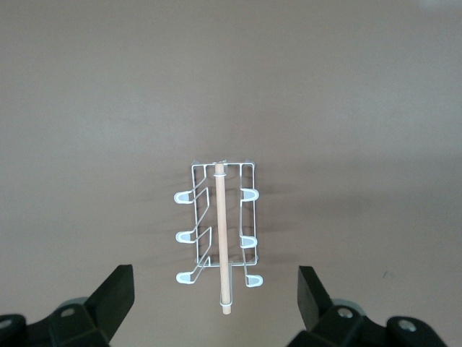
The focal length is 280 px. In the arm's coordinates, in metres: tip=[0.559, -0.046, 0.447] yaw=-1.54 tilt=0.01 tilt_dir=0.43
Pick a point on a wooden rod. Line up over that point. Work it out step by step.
Wooden rod: pixel (219, 166)
Where the gripper would land: (229, 188)
Offset right in the picture ≈ -0.012 m
Offset up in the picture ≈ 0.055 m
Picture right, in the arm's axes = (cos(yaw), sin(yaw)) = (cos(-1.54), sin(-1.54)) = (0.031, -1.000)
Picture up, in the arm's axes = (-sin(yaw), cos(yaw)) = (1.000, 0.031)
Move = offset right × picture right + offset up × picture up = -0.012 × (0.031, -1.000) + 0.055 × (1.000, 0.031) = (0.055, 0.014) m
New position = tip + move = (0.559, -0.046) + (0.055, 0.014) = (0.614, -0.032) m
Distance to move = √(0.055² + 0.014²) = 0.057 m
Lined up already (within 0.02 m)? 0.057 ≥ 0.02, so no
